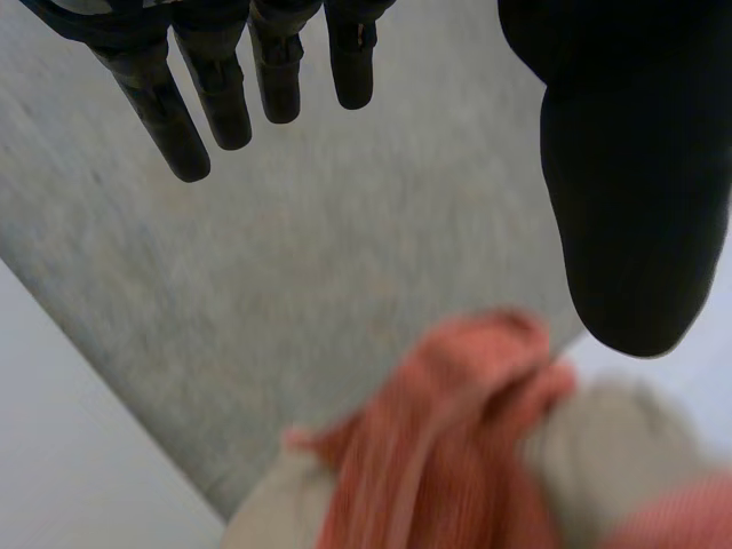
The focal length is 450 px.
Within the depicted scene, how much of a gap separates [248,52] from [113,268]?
0.272 m

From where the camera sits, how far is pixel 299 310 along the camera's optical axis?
496 mm

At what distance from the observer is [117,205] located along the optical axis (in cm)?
46.9

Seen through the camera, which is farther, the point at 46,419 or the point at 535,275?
the point at 535,275

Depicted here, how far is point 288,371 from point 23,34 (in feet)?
1.441

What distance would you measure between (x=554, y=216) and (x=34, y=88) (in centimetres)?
57.9

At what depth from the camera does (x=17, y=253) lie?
0.459m

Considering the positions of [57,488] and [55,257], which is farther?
[55,257]

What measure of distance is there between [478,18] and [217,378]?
1.644 ft

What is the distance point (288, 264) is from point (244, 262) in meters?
0.048

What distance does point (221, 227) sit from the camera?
483 millimetres

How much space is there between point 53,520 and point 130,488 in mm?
72

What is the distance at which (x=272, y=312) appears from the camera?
1.616 feet

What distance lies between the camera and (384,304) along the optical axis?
0.508 metres

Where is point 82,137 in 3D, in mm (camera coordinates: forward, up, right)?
(463, 146, -296)

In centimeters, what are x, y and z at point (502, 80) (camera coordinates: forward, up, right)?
(51.8, 23.0, 15.7)

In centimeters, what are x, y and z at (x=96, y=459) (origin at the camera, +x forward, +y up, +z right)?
(39.9, -16.2, -24.3)

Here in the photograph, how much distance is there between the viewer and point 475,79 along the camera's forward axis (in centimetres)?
51.4

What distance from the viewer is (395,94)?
0.503 m

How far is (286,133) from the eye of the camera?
1.602 feet
